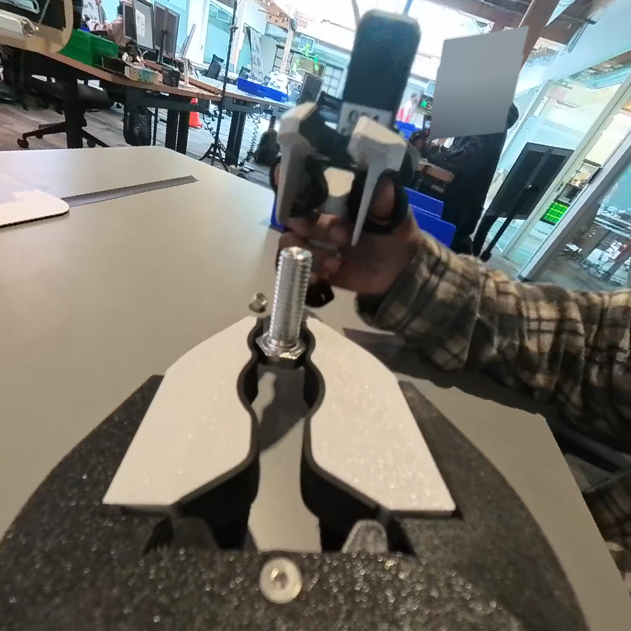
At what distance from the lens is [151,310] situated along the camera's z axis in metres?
0.29

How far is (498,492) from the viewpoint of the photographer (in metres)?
0.07

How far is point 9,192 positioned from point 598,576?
24.63 inches

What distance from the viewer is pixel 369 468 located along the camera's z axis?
0.07 metres

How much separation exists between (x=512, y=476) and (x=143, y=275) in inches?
14.54

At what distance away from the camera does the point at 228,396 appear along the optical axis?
8.5cm

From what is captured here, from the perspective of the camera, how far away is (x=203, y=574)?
0.04 metres

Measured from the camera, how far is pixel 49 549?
4.8cm

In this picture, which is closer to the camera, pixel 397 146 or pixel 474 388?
pixel 397 146

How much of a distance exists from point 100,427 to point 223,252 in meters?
0.38

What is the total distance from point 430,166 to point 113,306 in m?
1.68

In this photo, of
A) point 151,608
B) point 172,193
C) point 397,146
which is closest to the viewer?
point 151,608

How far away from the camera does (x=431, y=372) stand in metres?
0.36

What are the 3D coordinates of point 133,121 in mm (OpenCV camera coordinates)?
(-1585, -1652, 2961)

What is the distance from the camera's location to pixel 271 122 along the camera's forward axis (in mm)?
4817

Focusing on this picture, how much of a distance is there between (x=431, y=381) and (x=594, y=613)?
0.623 ft

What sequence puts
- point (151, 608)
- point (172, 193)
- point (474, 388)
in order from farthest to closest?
point (172, 193), point (474, 388), point (151, 608)

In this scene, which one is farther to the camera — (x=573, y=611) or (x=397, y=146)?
(x=397, y=146)

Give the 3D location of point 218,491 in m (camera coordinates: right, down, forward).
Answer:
(-0.019, 0.035, 0.062)

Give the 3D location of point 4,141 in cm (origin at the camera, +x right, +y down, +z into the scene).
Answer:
(-237.6, -130.9, 250.2)

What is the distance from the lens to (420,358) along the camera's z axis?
380 millimetres

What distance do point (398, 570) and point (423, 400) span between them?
46 mm
